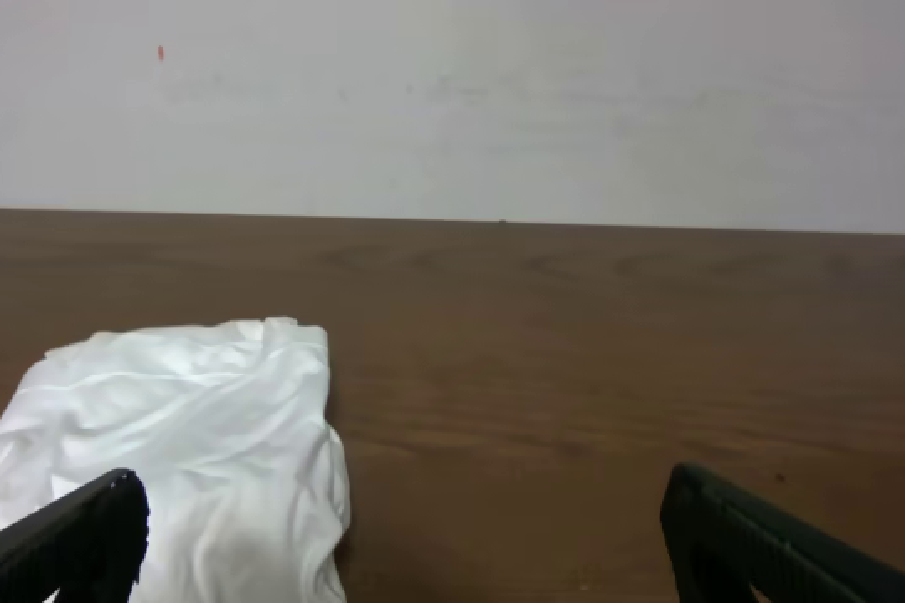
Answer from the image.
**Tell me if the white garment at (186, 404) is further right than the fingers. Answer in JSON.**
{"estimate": false}

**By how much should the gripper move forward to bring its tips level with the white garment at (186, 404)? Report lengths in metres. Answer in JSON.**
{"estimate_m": 0.157}

